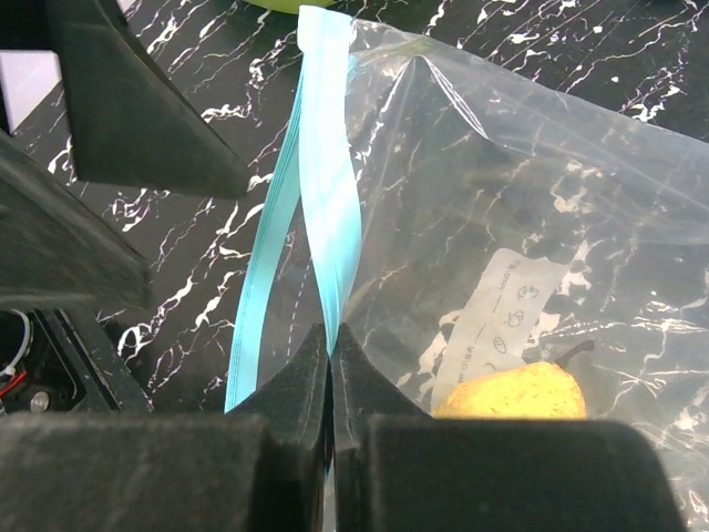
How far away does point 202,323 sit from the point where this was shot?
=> around 38.6 cm
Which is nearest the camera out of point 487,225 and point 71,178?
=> point 487,225
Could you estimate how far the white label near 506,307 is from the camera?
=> around 31.9 cm
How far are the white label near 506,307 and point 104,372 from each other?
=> around 33.2 cm
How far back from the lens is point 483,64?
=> around 38.2 cm
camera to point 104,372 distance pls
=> around 40.2 cm
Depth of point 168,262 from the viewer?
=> around 42.0 cm
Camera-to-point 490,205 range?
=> around 34.3 cm
